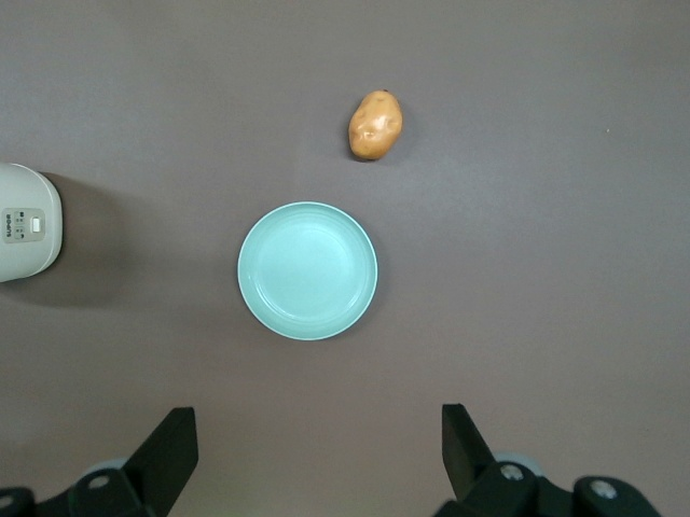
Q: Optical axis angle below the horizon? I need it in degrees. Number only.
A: 84
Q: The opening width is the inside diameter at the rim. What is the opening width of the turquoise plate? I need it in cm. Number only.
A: 18.4
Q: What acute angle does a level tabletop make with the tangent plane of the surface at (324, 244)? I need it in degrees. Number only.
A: 1
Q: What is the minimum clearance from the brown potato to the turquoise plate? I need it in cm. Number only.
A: 7.7
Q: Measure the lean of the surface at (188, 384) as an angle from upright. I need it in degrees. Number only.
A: 90
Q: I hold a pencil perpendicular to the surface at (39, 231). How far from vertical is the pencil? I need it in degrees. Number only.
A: 88
